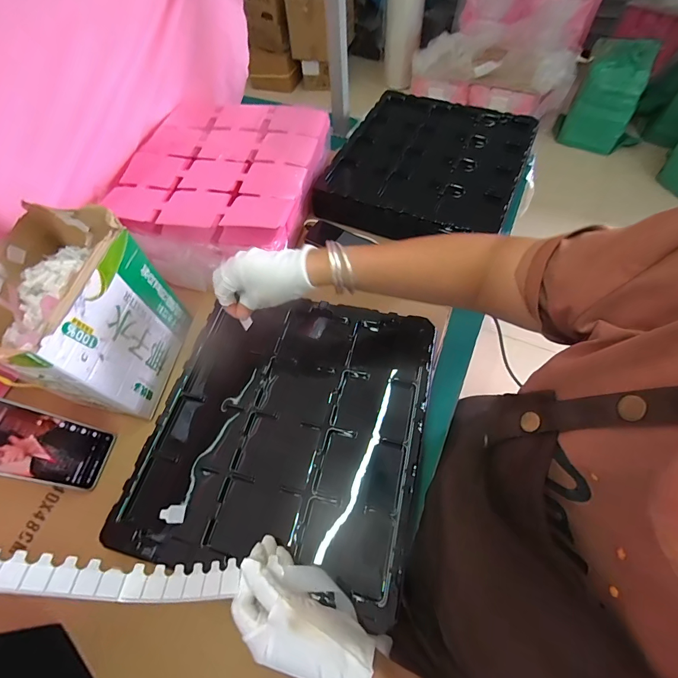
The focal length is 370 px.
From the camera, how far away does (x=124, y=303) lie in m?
0.460

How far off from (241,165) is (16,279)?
357 millimetres

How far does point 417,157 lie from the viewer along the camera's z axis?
2.352 ft

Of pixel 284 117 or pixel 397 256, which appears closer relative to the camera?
pixel 397 256

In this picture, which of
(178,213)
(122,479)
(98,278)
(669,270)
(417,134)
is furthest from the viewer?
(417,134)

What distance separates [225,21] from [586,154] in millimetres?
2123

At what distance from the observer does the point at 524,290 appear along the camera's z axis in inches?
14.13

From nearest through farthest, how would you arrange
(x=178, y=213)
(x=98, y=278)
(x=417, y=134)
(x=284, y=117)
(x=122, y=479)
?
1. (x=98, y=278)
2. (x=122, y=479)
3. (x=178, y=213)
4. (x=284, y=117)
5. (x=417, y=134)

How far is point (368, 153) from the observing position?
729 millimetres

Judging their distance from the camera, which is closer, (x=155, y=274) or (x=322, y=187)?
(x=155, y=274)

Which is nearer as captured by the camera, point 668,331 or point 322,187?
point 668,331

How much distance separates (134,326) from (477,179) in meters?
0.622

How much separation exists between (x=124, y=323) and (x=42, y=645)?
349mm

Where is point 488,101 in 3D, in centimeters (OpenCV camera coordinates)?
(83.6, -133.5, 204.9)

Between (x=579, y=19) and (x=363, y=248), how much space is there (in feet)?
8.691

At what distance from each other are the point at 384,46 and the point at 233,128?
2.285 metres

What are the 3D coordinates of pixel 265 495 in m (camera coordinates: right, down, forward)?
(-0.089, 0.191, 0.445)

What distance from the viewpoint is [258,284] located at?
415mm

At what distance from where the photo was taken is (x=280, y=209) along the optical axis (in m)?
0.544

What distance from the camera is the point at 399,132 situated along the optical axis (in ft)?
2.475

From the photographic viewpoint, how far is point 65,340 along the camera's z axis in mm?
381

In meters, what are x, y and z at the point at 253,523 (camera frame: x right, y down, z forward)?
(-0.102, 0.221, 0.438)

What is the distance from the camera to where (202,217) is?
546mm
